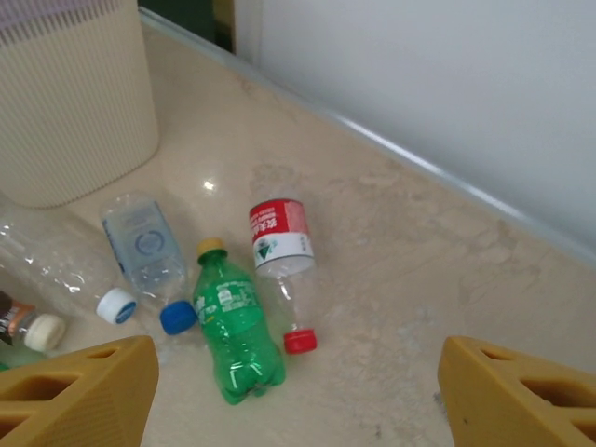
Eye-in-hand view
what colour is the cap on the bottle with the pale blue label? the cap is blue.
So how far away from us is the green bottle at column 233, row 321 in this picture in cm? 32.5
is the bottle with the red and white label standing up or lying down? lying down
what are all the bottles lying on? they're lying on the beige floor.
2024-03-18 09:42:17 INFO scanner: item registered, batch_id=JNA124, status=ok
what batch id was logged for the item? JNA124
